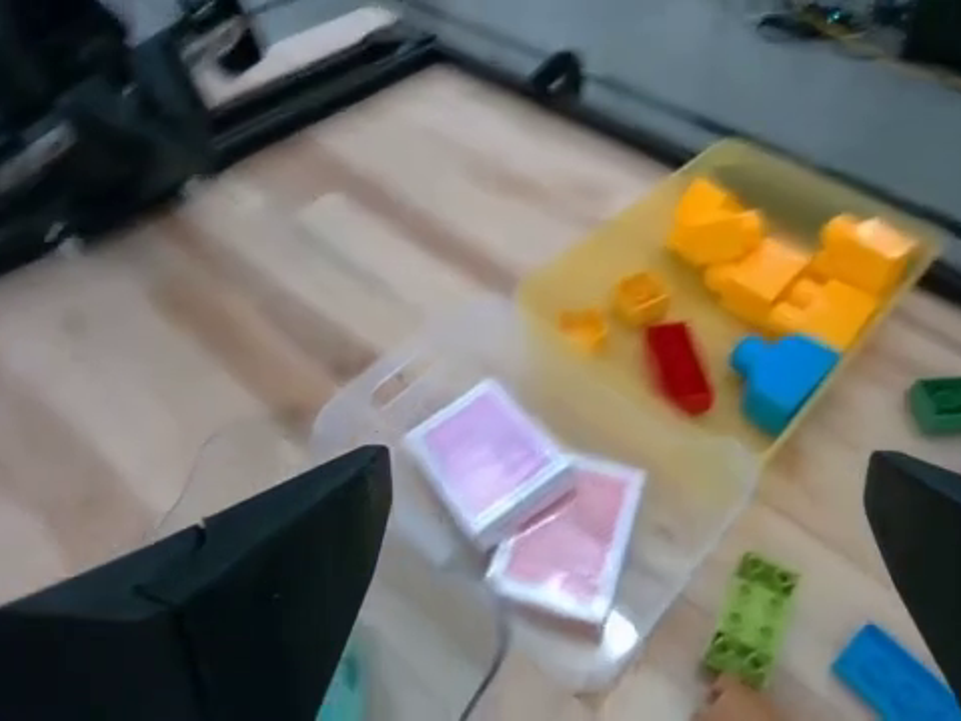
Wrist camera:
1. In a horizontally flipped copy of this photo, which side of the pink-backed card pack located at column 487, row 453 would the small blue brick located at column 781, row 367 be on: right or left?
Left
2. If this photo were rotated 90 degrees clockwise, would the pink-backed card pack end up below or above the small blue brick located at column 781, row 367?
Above
